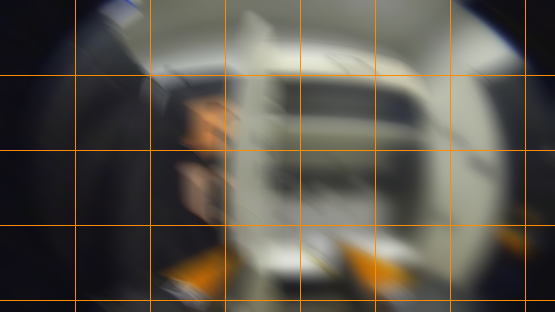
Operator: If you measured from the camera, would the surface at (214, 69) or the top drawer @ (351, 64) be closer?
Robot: The closer one is the top drawer @ (351, 64).
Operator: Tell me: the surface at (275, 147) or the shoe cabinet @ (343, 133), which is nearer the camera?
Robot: The closer one is the shoe cabinet @ (343, 133).
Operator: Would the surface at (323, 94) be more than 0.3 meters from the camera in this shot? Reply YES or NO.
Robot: YES
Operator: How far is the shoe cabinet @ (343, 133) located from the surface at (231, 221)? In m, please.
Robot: I'd say 0.471 meters.
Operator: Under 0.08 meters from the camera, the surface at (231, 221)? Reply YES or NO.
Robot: NO
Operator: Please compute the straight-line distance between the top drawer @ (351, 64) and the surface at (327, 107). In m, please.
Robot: They're about 0.256 meters apart.
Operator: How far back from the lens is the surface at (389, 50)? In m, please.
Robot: Estimated at 1.108 meters.
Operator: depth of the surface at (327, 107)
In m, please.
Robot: Depth: 0.701 meters.
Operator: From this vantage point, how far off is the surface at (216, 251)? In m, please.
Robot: Somewhere near 0.765 meters.
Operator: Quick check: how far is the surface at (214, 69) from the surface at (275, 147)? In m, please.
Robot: Somewhere around 0.791 meters.
